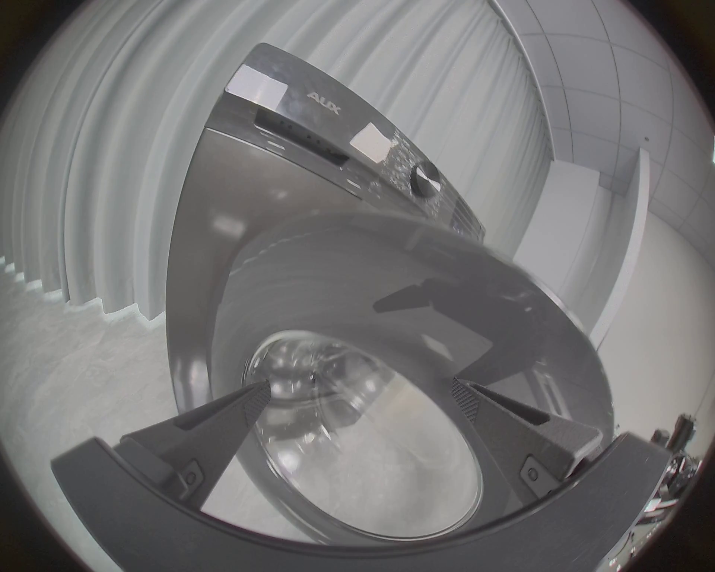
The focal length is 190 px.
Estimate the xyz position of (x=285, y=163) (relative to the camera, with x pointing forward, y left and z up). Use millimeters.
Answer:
(190, 81, 139)

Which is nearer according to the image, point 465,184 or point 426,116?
point 426,116

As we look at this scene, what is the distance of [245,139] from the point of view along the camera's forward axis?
0.158m

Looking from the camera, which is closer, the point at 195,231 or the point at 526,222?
the point at 195,231

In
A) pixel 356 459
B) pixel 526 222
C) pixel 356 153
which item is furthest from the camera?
pixel 526 222

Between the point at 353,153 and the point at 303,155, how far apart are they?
2.37 inches

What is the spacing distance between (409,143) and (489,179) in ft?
4.433

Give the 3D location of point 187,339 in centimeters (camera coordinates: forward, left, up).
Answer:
(22.9, 25.6, -8.1)

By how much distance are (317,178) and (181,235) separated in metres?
0.176

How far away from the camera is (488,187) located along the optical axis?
3.748 ft

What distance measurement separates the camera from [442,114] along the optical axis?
72.3 cm

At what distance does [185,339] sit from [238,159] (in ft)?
0.863

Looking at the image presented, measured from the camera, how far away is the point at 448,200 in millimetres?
325

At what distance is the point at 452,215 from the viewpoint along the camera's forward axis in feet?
1.128

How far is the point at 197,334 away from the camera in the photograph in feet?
0.770

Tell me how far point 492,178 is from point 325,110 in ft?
4.951

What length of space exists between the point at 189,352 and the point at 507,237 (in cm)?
237.3

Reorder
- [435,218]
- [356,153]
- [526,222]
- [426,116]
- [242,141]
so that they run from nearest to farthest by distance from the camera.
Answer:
[242,141] → [356,153] → [435,218] → [426,116] → [526,222]

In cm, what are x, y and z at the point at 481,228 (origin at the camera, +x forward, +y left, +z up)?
(42.5, -31.4, 14.3)

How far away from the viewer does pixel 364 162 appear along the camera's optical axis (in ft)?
0.718

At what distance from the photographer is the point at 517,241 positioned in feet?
5.962

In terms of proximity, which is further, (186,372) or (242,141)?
(186,372)

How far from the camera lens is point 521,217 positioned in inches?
64.12
